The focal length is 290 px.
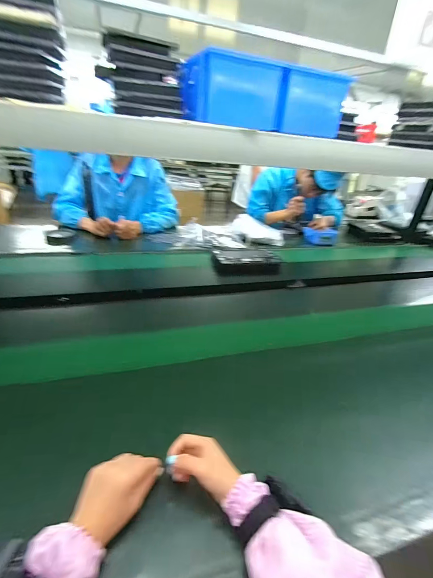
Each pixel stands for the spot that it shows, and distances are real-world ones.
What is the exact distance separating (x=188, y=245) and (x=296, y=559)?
1.074 m

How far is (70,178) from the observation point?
1.308 metres

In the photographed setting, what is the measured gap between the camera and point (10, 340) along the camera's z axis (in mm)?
1115

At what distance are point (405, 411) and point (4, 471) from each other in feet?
2.801

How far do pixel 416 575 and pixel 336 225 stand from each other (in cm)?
139.6

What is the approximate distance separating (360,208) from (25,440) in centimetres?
224.1

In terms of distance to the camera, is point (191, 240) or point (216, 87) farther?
point (191, 240)

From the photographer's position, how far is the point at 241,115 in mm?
700

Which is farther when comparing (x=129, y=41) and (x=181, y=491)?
(x=129, y=41)

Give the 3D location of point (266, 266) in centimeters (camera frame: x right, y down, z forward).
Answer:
(19.0, -8.3, 111.2)

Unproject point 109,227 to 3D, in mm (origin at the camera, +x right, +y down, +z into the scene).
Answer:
(-427, -247, 1176)

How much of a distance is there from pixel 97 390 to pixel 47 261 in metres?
0.617

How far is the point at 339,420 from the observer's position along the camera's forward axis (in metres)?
0.620

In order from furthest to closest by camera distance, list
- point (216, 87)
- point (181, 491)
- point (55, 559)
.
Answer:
point (216, 87), point (181, 491), point (55, 559)

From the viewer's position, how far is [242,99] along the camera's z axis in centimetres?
68.0

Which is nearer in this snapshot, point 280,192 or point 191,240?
point 191,240

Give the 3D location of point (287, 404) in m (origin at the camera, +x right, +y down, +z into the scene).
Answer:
(0.155, 0.251, 0.642)

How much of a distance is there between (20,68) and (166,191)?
2.524ft

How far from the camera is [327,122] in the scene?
2.545 feet

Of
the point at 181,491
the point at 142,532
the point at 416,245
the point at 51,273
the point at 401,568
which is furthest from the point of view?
the point at 416,245

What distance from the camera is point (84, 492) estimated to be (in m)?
0.372

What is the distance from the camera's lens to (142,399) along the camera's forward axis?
0.816 meters

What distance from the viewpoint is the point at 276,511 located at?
39.0cm
